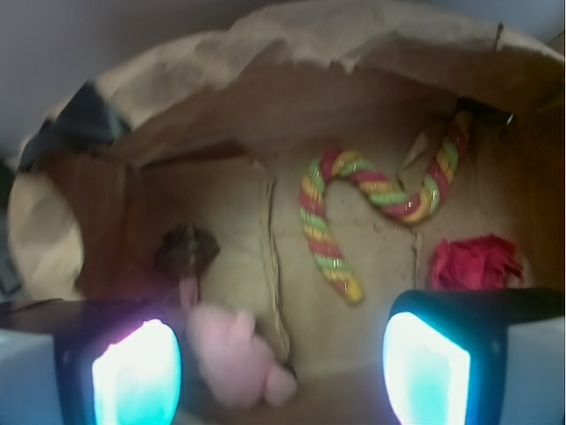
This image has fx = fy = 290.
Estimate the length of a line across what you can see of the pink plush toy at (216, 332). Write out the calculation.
True span ≈ 9.3 cm
Edge pixels: (181, 280), (265, 402)
Span in pixels = √((265 - 181)² + (402 - 280)²) = 148 px
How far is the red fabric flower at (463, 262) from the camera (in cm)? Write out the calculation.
True span ≈ 5.0 cm
Edge pixels: (431, 262), (517, 262)
Span in pixels = 517 - 431 = 86 px
Distance = focal length · true span / span in pixels = 290 · 5.0 / 86 = 16.9 cm
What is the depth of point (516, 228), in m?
0.19
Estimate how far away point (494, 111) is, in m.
0.18
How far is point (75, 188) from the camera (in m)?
0.14
